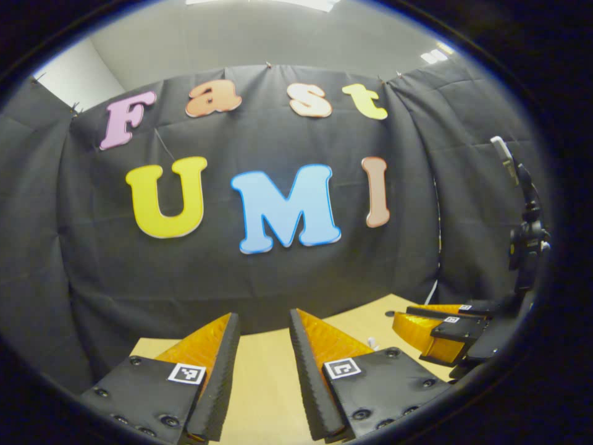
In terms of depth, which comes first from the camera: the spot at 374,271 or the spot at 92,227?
the spot at 92,227

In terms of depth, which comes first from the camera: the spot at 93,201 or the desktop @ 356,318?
the spot at 93,201

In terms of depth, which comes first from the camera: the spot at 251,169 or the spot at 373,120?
the spot at 251,169

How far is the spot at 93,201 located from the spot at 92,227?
138 mm

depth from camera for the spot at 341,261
892 mm

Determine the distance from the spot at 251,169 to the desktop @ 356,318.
943 mm

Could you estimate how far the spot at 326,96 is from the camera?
849 mm

